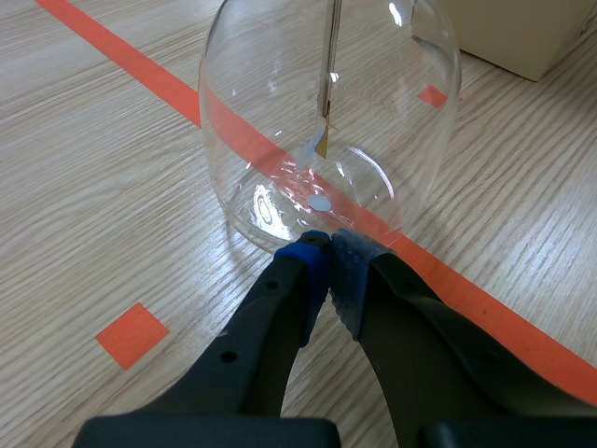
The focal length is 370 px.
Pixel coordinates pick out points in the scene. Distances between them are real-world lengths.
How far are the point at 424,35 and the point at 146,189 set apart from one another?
0.217 meters

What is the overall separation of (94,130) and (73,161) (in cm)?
2.5

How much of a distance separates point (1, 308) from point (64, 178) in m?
0.069

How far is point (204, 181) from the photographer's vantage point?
18.0 cm

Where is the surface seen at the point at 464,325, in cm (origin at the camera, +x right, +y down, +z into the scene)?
(3.3, 1.9, 7.5)

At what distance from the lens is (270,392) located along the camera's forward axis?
0.241ft

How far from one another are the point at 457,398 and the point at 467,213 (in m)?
0.120

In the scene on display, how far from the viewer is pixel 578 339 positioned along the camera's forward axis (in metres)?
0.135

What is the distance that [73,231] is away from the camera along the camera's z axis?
162 mm

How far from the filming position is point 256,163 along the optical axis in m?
0.187

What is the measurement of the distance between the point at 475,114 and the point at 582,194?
0.234ft

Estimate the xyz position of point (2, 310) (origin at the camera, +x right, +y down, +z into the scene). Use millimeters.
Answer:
(-116, 30, 140)

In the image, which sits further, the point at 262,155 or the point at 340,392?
the point at 262,155

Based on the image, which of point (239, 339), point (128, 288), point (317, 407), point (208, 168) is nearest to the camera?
point (239, 339)

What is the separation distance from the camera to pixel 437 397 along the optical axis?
0.073 meters

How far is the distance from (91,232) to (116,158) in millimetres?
48

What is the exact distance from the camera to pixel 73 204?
0.171 meters

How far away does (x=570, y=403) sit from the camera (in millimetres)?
57

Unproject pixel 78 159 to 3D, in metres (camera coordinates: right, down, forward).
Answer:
(-0.116, -0.038, 0.189)

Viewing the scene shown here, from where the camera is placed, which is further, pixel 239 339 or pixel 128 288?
pixel 128 288

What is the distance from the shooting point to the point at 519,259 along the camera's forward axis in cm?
15.5

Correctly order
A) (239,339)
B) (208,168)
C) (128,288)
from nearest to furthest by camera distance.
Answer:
(239,339), (128,288), (208,168)
